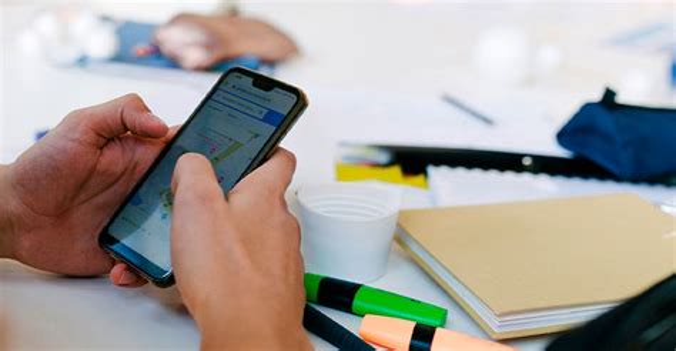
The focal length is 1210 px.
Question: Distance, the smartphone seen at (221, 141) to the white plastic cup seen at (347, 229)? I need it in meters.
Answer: 0.095

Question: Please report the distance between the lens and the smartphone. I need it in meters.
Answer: 0.752

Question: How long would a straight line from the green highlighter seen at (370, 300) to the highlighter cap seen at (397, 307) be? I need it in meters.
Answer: 0.018

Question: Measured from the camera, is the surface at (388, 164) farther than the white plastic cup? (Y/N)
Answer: Y

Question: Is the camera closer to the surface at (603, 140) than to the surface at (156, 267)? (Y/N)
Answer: N

